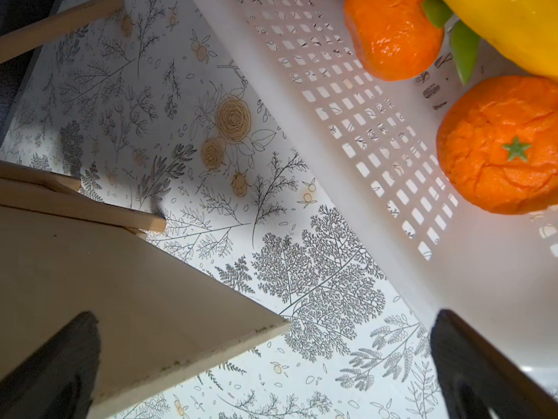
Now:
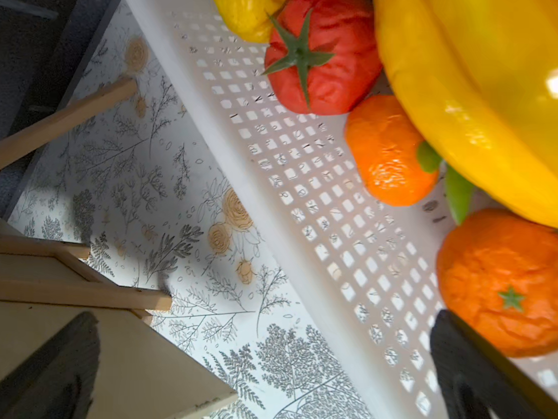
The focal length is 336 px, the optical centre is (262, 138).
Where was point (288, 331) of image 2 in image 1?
[284, 238]
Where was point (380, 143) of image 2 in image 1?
[384, 1]
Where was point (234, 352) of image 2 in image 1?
[230, 266]
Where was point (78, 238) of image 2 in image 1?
[67, 172]
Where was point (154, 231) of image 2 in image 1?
[145, 155]
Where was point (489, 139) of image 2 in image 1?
out of view
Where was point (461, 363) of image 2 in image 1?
on the gripper
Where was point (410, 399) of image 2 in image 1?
[411, 244]
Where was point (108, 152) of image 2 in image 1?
[94, 79]
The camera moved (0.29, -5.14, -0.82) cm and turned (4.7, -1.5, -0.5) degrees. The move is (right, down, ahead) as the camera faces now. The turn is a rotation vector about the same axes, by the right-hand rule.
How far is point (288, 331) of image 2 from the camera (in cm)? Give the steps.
Same point in image 1: (284, 238)
Lens distortion: small, but non-square pixels can throw off triangulation
Depth by eye ≈ 28.8 cm
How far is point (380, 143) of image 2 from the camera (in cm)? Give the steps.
Same point in image 1: (384, 1)
Lens distortion: small, but non-square pixels can throw off triangulation
Depth by eye ≈ 17.6 cm
